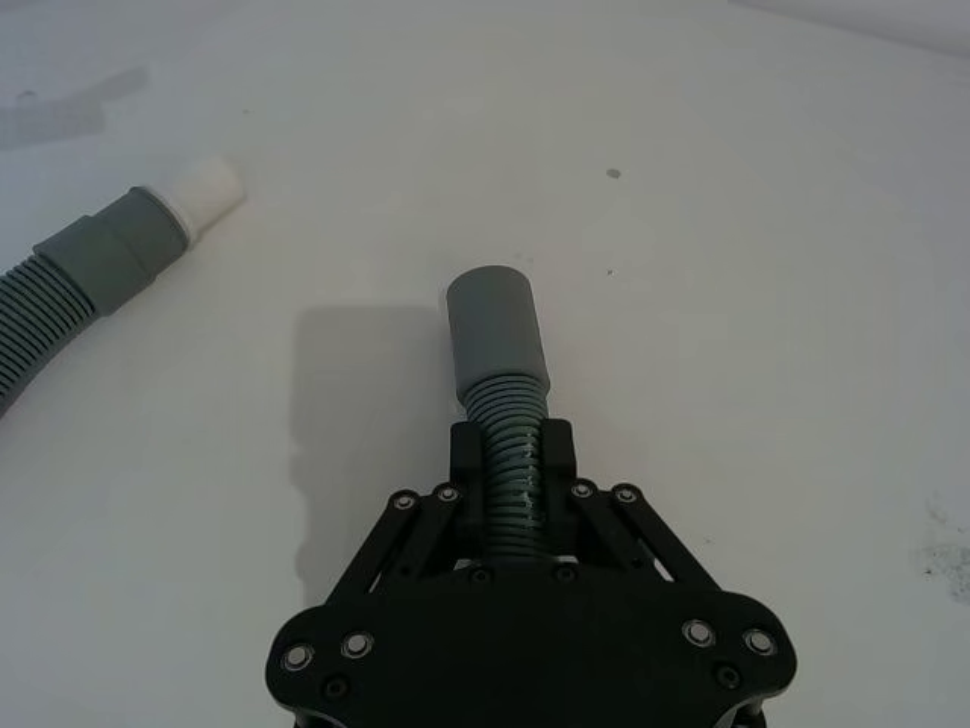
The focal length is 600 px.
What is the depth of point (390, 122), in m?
0.270
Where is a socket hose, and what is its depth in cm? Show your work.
Location: (496, 345)
Endpoints: (468, 417), (547, 409)
Span in the image = sqrt((547 - 468)**2 + (417 - 409)**2) = 79 px
True span ~ 2.3 cm
Depth = focal length * true span / span in the image = 600 * 2.3 / 79 = 17.5 cm
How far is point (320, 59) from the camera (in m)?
0.289
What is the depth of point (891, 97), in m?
0.301
